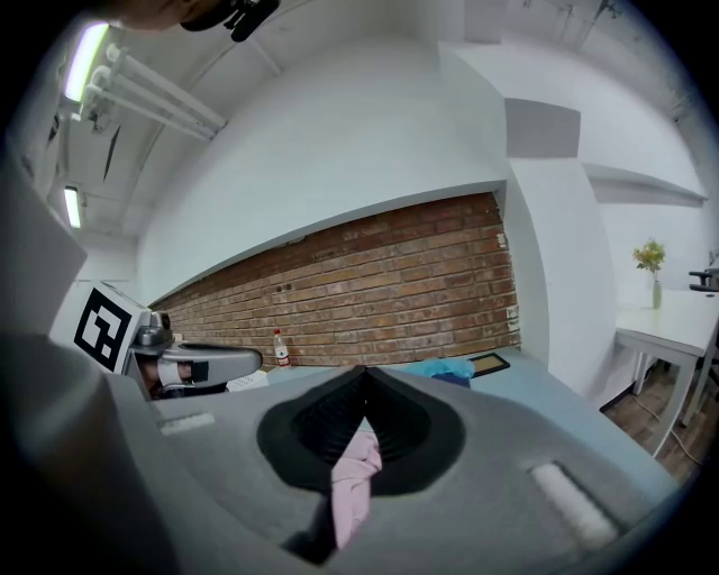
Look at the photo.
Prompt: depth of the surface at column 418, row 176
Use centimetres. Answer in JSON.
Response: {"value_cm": 55.7}

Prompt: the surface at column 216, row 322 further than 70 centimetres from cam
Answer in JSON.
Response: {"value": true}

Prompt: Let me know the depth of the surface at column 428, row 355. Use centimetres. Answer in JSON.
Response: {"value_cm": 68.4}

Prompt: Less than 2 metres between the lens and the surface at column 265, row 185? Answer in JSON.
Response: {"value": true}

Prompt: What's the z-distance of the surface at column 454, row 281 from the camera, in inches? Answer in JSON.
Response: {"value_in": 25.8}

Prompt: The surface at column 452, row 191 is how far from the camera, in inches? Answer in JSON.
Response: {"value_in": 22.1}

